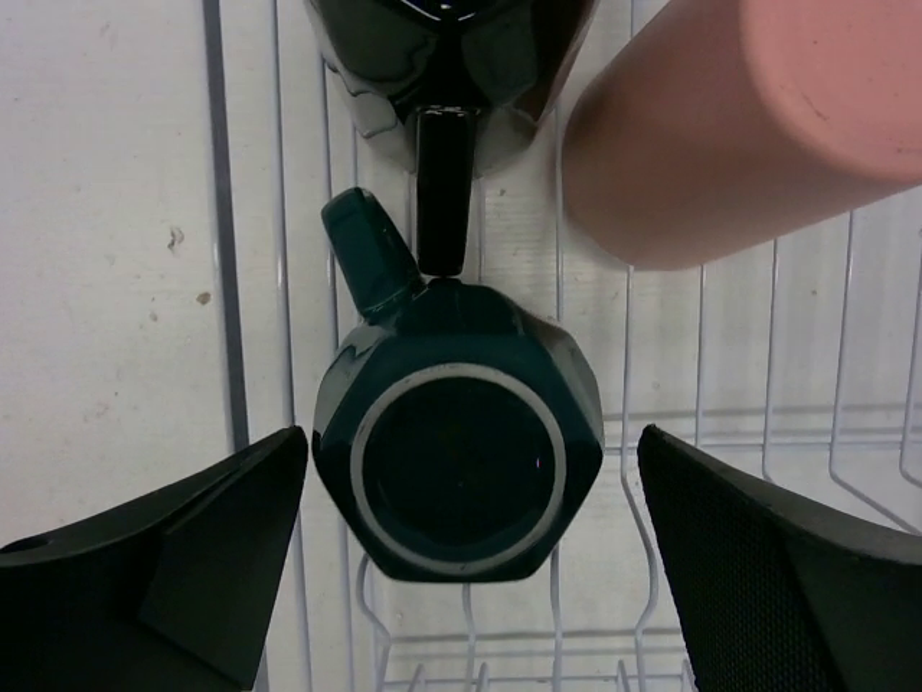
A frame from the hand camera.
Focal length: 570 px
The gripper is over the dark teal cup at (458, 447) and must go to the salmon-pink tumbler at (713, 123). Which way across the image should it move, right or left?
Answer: right
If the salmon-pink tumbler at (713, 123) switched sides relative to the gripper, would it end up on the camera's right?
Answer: no
